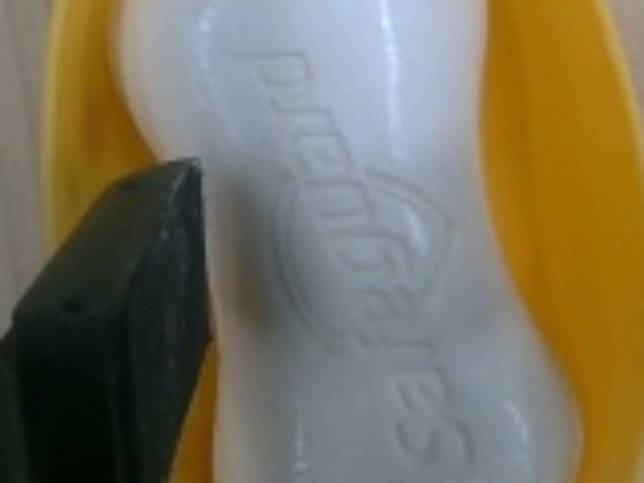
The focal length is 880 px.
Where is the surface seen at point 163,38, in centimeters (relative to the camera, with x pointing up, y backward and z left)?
(2.8, -11.8, 2.1)

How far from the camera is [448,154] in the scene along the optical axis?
0.391 ft

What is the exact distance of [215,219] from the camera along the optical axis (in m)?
0.11

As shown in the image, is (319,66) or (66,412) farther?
(319,66)

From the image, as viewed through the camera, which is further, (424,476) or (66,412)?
(424,476)

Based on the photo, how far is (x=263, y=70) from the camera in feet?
0.38

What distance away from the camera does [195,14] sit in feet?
0.38

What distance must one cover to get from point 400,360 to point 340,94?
36mm

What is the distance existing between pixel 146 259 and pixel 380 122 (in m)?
0.05

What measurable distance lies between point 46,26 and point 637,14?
0.11 meters

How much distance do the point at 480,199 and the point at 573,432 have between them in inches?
1.33

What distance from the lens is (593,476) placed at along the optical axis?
4.79 inches

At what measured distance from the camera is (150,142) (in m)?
0.12

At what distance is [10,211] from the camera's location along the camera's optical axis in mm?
162

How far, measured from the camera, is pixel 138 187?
0.293ft

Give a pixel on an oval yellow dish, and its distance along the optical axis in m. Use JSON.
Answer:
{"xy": [589, 62], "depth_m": 0.125}

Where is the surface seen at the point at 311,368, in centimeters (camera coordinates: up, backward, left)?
(-1.7, -11.8, 0.1)
